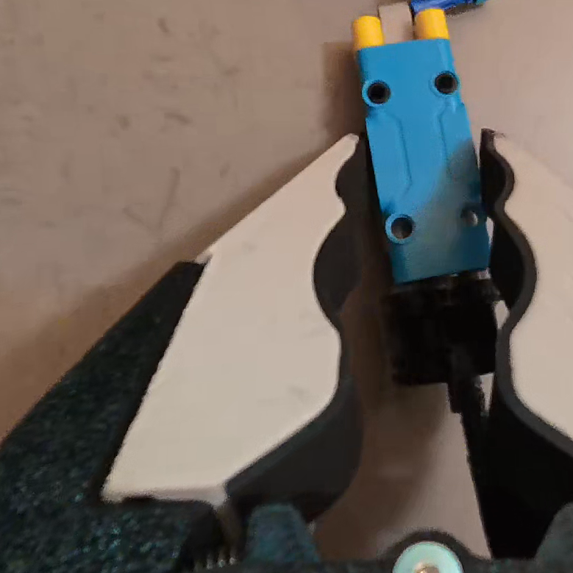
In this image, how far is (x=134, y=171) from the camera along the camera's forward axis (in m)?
0.16

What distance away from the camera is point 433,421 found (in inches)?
6.20

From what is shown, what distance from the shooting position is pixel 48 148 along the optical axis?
0.16 metres

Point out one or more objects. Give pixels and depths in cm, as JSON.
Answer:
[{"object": "blue block", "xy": [415, 167], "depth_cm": 13.0}, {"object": "black wheel", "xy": [440, 326], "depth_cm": 12.8}]

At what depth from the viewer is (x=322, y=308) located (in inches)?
3.50

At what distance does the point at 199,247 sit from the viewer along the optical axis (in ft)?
0.52

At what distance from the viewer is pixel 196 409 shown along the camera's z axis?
0.08 meters
